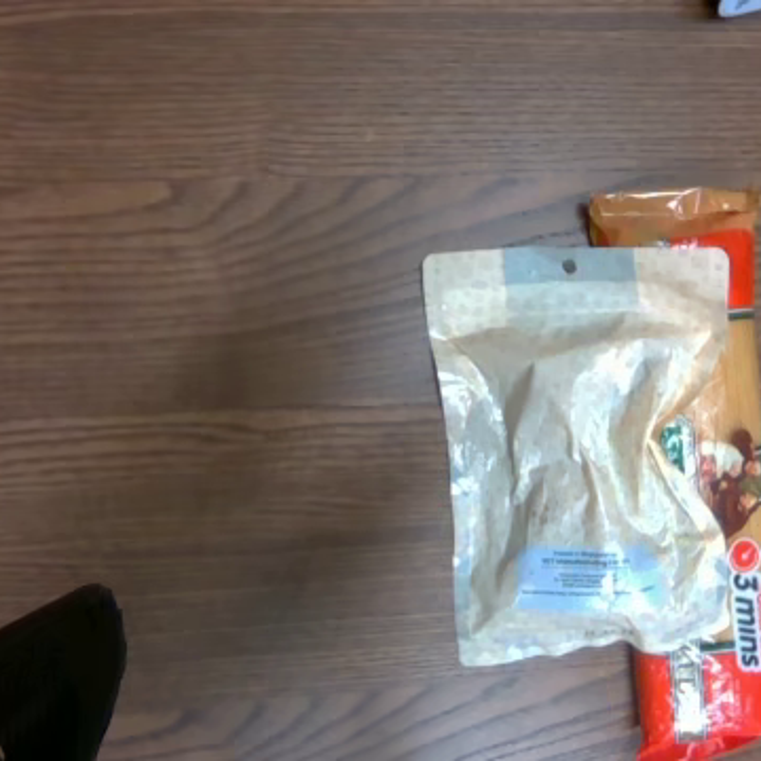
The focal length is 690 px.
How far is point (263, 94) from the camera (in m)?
0.37
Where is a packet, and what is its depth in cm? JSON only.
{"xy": [578, 335], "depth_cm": 35.4}
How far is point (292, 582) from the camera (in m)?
0.38
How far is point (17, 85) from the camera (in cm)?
35.1
